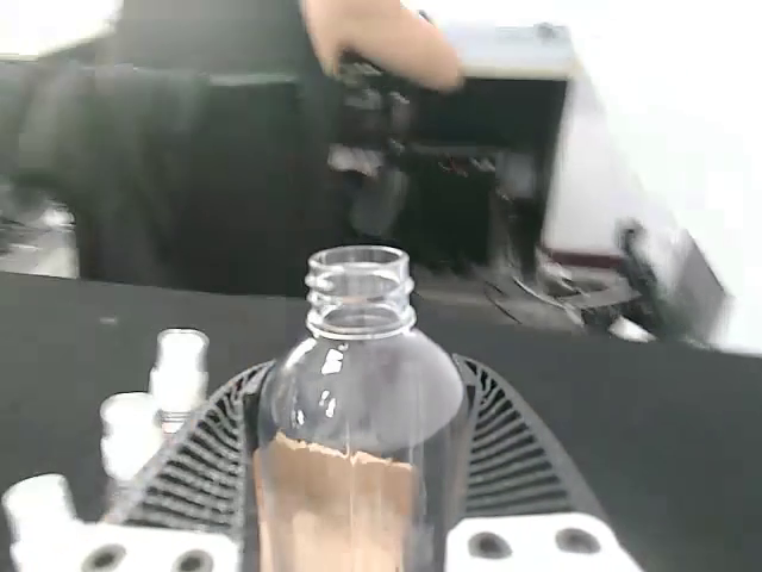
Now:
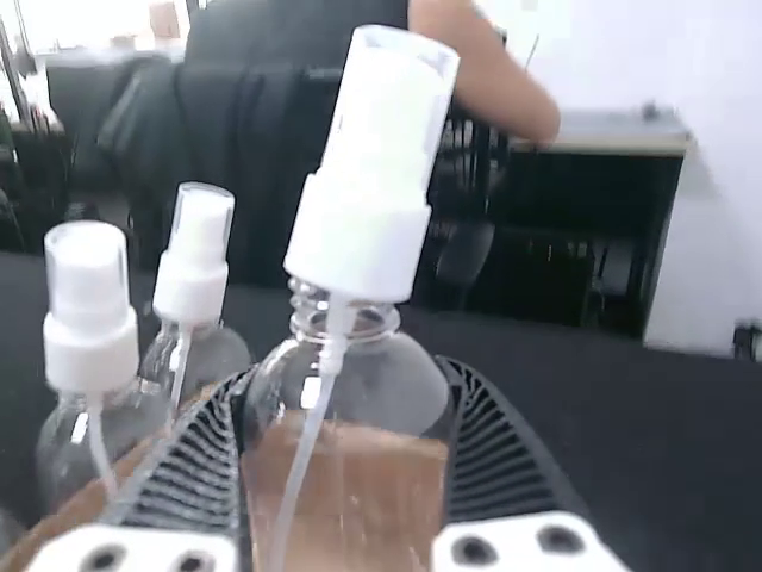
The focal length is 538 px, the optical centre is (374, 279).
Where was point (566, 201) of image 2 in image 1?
[470, 123]
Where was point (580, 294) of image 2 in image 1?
[487, 208]
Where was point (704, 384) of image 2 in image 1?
[523, 356]
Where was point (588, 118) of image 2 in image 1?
[488, 37]
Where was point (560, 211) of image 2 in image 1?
[465, 132]
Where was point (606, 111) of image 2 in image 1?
[505, 27]
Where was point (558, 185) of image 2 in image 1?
[463, 107]
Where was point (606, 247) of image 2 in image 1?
[508, 162]
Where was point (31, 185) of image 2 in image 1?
out of view
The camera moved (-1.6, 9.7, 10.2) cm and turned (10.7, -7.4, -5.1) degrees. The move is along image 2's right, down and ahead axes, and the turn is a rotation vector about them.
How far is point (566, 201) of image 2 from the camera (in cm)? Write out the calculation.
Match in image 1: (470, 123)
Lens distortion: small
With the camera's turn undone = (470, 123) rotated by (-10.7, 7.4, 5.1) degrees = (548, 236)
Disparity in y = 236 - 201 = 35 px
Pixels from centre = 236 - 279 = -43 px
Depth = (focal length * move down - pixels from centre * move ahead) / disparity = (538 * 9.7 - (-43) * 10.2) / 35 = (5218.6 - (-438.6)) / 35 = 5657.2 / 35 = 161.6 cm
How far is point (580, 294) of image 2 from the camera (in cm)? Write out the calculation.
Match in image 1: (487, 208)
Lens distortion: small
With the camera's turn undone = (487, 208) rotated by (-10.7, 7.4, 5.1) degrees = (563, 322)
Disparity in y = 322 - 294 = 28 px
Pixels from centre = 322 - 279 = 43 px
Depth = (focal length * move down - pixels from centre * move ahead) / disparity = (538 * 9.7 - 43 * 10.2) / 28 = (5218.6 - 438.6) / 28 = 4780 / 28 = 170.7 cm
